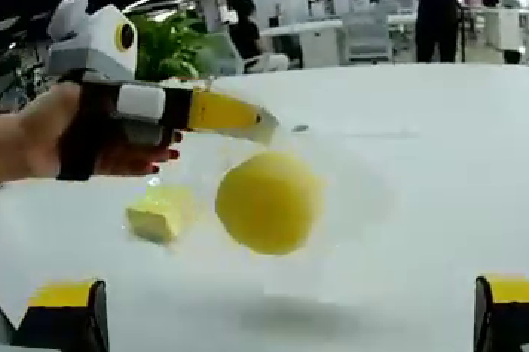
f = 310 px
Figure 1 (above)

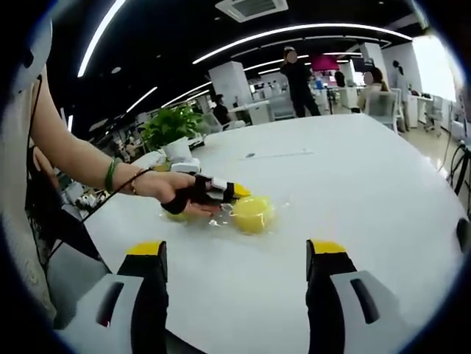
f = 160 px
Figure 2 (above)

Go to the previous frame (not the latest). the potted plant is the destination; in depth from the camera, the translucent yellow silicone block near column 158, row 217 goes farther
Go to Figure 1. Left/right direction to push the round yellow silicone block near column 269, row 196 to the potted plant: left.
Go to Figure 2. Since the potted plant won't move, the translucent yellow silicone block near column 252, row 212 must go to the left in the image to meet it.
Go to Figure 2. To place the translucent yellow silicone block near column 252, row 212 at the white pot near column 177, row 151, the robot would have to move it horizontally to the left in the image.
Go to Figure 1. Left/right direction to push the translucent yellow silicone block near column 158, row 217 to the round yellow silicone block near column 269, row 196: right.
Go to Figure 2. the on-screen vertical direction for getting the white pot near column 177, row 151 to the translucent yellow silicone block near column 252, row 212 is down
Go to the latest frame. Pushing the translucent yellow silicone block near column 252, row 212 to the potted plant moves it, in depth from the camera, farther
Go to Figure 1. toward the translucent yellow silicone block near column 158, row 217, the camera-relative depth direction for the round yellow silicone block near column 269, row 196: farther
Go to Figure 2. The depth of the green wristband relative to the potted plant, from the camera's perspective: closer.
